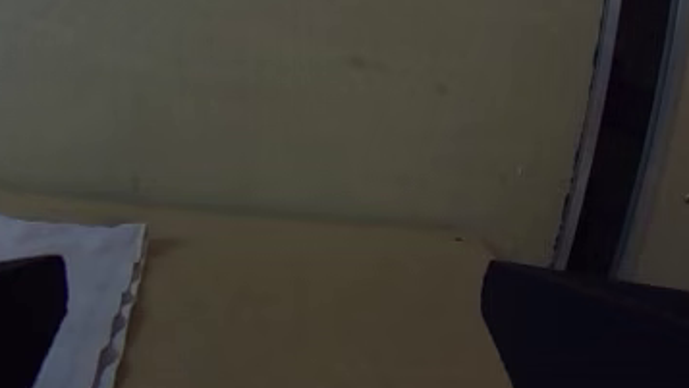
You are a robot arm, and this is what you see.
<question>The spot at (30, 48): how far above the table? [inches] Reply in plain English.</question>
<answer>It's 4.7 inches up.</answer>
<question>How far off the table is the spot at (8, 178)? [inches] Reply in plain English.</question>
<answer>It's 0.0 inches up.</answer>
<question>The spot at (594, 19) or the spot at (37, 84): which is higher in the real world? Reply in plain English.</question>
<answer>The spot at (594, 19) is higher.</answer>
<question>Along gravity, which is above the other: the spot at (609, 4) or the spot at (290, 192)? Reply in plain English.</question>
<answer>It's the spot at (609, 4).</answer>
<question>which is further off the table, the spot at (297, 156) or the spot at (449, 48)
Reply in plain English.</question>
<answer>It's the spot at (449, 48).</answer>
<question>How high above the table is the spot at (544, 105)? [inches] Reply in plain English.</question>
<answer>It's 4.8 inches up.</answer>
